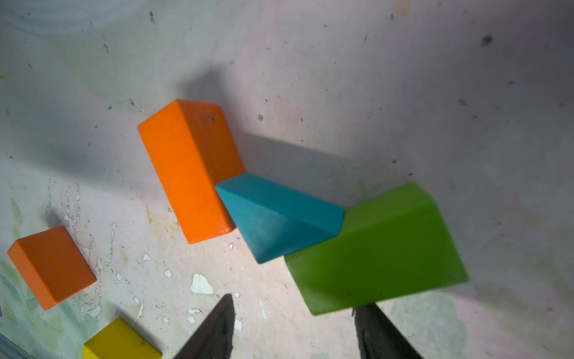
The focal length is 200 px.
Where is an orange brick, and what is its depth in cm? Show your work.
Location: (189, 168)
Edges: (162, 184), (237, 151)
Size in pixels = √((237 - 162)² + (184 - 151)²) = 82 px
Actual size ≈ 4.2 cm
Depth = focal length · actual size / size in pixels = 200 · 4.2 / 82 = 10.2 cm
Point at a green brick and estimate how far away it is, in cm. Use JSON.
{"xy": [376, 248], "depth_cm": 7.5}
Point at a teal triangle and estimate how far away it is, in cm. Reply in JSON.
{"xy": [276, 217], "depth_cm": 8.7}
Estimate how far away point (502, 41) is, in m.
0.074
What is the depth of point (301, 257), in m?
0.086
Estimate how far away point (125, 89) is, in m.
0.135
